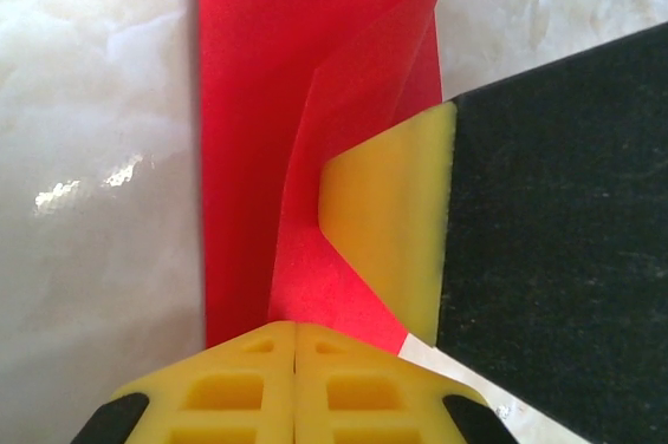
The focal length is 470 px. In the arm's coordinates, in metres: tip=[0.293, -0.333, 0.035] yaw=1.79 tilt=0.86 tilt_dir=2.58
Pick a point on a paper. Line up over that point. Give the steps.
Paper: pixel (277, 66)
Going straight down, the gripper lands at: (249, 331)
Offset right in the image ≈ 0.006 m
Offset up in the image ≈ 0.063 m
Image right, in the arm's axes = (cos(yaw), sin(yaw)) = (cos(1.79), sin(1.79)) = (-0.217, 0.976)
Image up, in the arm's axes = (-sin(yaw), cos(yaw)) = (-0.976, -0.217)
Move = offset right × image right + offset up × image up = 0.006 × (-0.217, 0.976) + 0.063 × (-0.976, -0.217) = (-0.063, -0.008) m
Goal = tip + move = (0.293, -0.333) + (-0.063, -0.008) = (0.230, -0.341) m
Distance to move = √((-0.063)² + (-0.008)²) = 0.064 m
Lined up before the move (within 0.02 m)? 0.064 ≥ 0.02, so no
